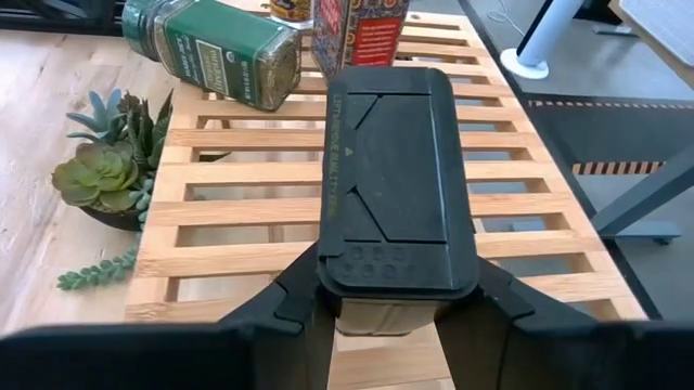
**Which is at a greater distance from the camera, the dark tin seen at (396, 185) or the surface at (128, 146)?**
the surface at (128, 146)

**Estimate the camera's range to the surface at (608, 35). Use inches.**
95.5 inches

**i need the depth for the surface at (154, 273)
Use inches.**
6.3 inches

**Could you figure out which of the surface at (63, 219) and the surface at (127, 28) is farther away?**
the surface at (63, 219)

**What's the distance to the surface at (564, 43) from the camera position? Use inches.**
89.4 inches

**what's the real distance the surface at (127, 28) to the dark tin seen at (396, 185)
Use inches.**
9.1 inches

